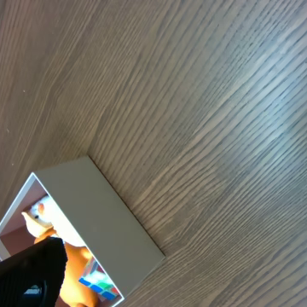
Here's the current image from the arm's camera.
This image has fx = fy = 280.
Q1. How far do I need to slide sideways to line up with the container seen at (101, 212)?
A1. Left 4.9 inches.

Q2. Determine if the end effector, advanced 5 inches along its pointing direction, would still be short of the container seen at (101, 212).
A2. Yes.

